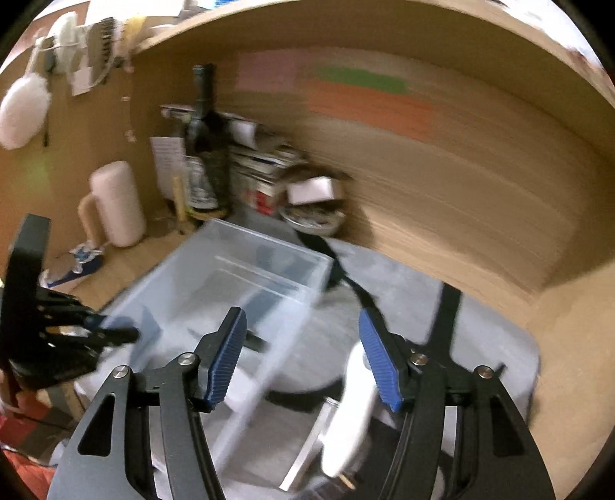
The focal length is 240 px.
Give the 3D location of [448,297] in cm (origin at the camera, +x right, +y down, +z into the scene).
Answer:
(23.3, 6.6, 32.0)

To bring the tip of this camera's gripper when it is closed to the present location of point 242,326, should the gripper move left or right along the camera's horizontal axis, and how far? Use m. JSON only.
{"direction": "left", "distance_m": 0.028}

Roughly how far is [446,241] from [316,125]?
30.5cm

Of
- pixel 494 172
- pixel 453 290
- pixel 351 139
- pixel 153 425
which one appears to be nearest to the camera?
pixel 153 425

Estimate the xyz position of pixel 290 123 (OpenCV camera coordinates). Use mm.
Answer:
(-22, -248, 398)

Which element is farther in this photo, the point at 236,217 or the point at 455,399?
the point at 236,217

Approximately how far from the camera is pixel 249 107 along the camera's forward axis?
41.8 centimetres

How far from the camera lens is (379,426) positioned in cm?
18.7

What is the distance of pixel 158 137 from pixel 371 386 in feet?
1.69

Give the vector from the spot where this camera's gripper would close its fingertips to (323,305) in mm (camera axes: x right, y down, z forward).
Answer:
(27, 29, 176)

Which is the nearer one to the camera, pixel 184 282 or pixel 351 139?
pixel 184 282

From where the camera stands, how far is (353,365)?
0.22 m

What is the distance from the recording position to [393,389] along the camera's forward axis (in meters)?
0.07

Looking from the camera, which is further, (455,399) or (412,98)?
(412,98)

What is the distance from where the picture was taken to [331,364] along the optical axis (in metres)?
0.24

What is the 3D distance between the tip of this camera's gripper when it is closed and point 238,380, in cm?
10.9

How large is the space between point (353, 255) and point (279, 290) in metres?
0.14

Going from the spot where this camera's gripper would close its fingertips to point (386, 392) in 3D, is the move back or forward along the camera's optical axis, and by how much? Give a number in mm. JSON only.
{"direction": "back", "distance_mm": 59}

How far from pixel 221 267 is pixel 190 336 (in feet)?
0.38

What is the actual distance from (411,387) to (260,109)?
0.50 meters

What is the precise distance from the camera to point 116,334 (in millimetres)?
162

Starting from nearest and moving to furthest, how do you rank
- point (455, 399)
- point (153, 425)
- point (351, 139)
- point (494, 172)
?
1. point (455, 399)
2. point (153, 425)
3. point (494, 172)
4. point (351, 139)

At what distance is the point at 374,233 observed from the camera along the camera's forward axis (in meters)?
0.43

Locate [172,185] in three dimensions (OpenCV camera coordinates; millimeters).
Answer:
(-265, -144, 423)

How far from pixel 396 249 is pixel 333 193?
0.530 ft

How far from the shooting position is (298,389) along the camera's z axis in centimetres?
21.8

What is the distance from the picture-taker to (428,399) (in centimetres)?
5.4
